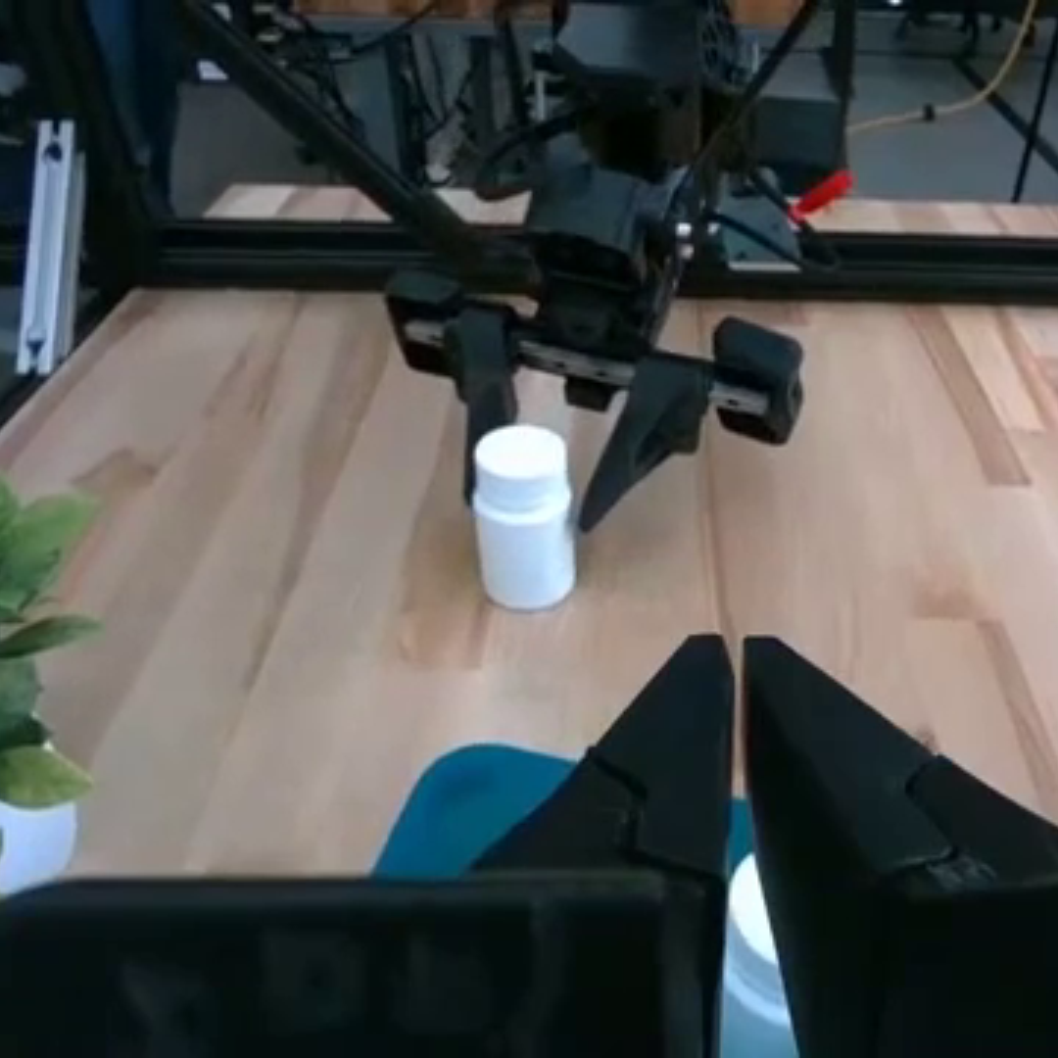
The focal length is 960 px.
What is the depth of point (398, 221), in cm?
60.9
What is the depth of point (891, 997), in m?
0.061
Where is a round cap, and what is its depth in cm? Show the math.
Position in the image: (524, 480)
Opposite edges: (477, 468), (565, 468)
Apparent size = 565 - 477 = 88 px
Physical size: about 3.4 cm
Distance from the camera = focal length * physical size / apparent size = 960 * 3.4 / 88 = 37.1 cm
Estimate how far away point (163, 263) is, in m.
0.621
